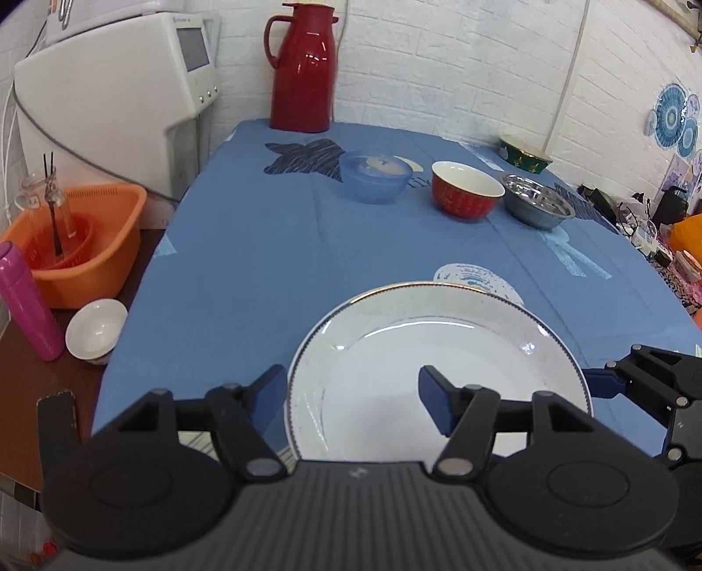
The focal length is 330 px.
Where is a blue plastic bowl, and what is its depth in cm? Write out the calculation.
Location: (378, 183)
Opposite edges: (341, 176), (409, 179)
Span in the image = √((409 - 341)² + (179 - 176)²) = 68 px
Real span ≈ 8.8 cm
Distance from the camera = focal length · real span / span in the image = 330 · 8.8 / 68 = 42.7 cm
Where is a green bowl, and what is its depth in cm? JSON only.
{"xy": [517, 153], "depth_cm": 72.4}
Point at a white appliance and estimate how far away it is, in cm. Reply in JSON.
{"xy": [123, 94], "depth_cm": 38.5}
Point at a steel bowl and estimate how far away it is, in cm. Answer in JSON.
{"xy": [537, 209], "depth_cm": 42.7}
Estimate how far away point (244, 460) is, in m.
0.06
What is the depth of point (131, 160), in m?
0.48
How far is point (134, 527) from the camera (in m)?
0.04
